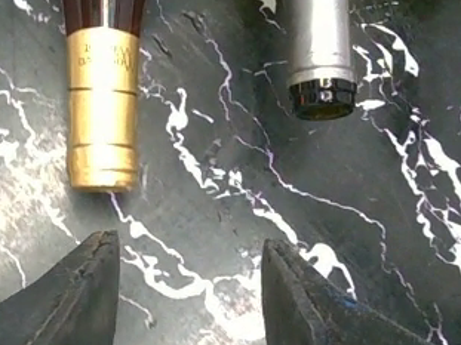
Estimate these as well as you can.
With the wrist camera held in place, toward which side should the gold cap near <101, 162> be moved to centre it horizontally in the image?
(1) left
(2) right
2
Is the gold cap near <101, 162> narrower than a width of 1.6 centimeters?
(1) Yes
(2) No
2
